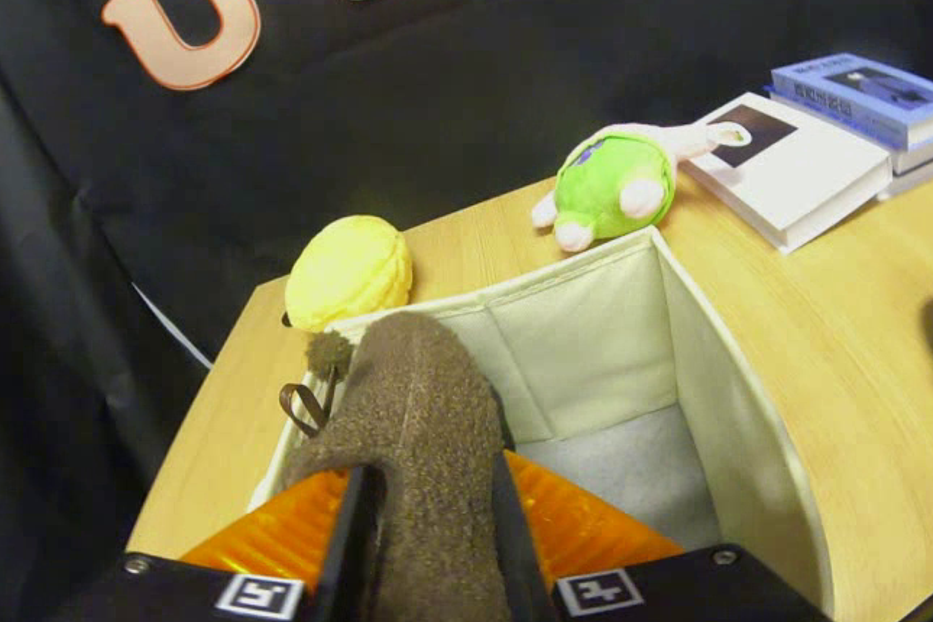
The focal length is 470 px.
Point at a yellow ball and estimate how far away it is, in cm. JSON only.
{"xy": [349, 281], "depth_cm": 48.9}
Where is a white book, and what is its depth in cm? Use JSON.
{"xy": [793, 169], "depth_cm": 36.1}
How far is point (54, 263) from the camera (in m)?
0.73
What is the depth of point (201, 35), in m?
0.62
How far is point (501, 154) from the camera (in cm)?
70.8
